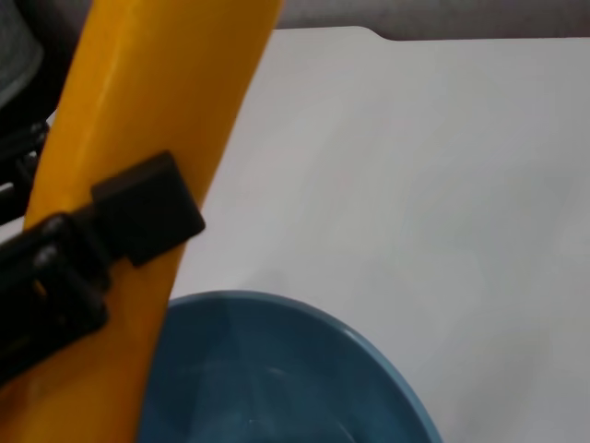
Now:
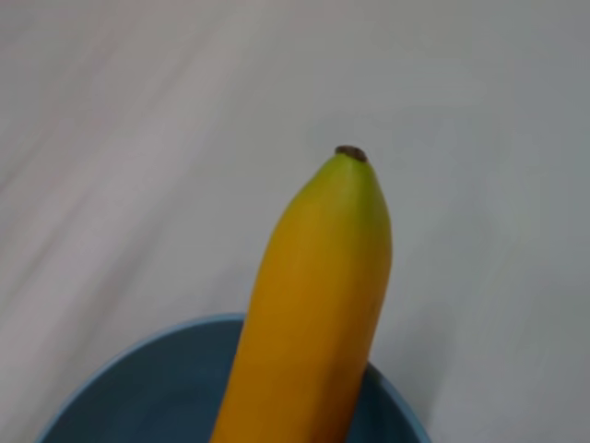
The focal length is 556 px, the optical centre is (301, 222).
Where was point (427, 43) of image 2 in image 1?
[557, 155]
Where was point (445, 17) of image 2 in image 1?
[573, 128]
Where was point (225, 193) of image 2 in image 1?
[368, 300]
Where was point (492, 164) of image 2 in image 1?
out of view
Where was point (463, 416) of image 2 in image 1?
out of view
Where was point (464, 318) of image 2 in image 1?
out of view
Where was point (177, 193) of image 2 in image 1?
[323, 298]
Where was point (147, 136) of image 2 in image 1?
[292, 243]
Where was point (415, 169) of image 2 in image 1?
[557, 282]
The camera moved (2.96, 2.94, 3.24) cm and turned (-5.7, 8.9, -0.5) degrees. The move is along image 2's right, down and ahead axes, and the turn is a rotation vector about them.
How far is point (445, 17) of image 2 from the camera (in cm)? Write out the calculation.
Same point in image 1: (573, 128)
Lens distortion: small
With the camera's turn undone = (573, 128) rotated by (5.7, -8.9, 0.5) degrees = (478, 79)
Parallax in y = 79 - 17 = 62 px
Pixels from centre = 79 - 222 = -143 px
Depth = (focal length * move down - pixels from centre * move ahead) / parallax = (556 * 2.94 - (-143) * 3.24) / 62 = (1634.64 - (-463.32)) / 62 = 2097.96 / 62 = 33.8 cm
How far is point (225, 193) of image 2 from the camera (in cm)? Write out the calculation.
Same point in image 1: (368, 300)
Lens distortion: small
With the camera's turn undone = (368, 300) rotated by (5.7, -8.9, 0.5) degrees = (281, 244)
Parallax in x = 281 - 225 = 56 px
Pixels from centre = 281 - 301 = -20 px
Depth = (focal length * move right - pixels from centre * move ahead) / parallax = (556 * 2.96 - (-20) * 3.24) / 56 = (1645.76 - (-64.8)) / 56 = 1710.56 / 56 = 30.5 cm
